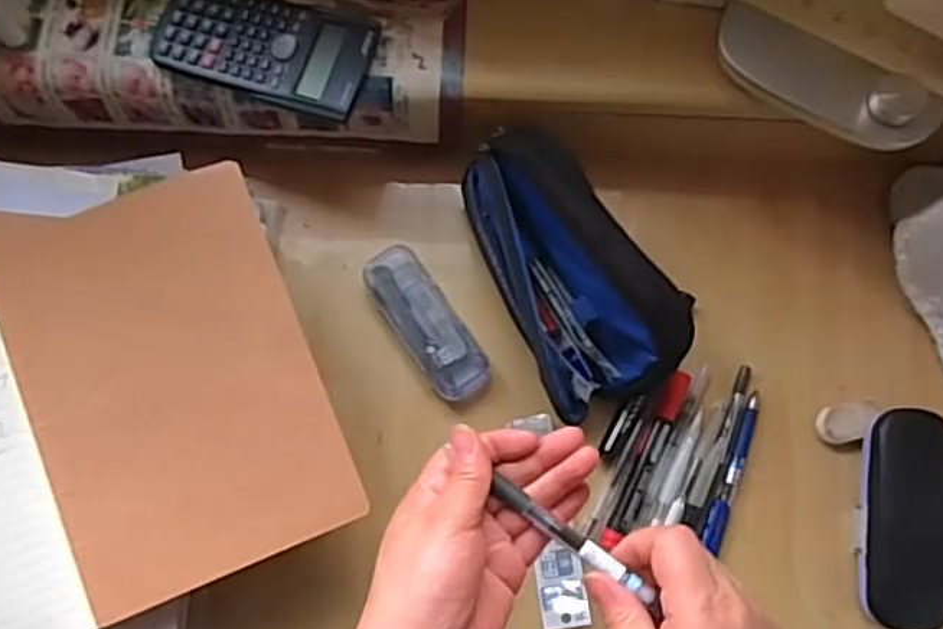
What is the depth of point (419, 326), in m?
0.612
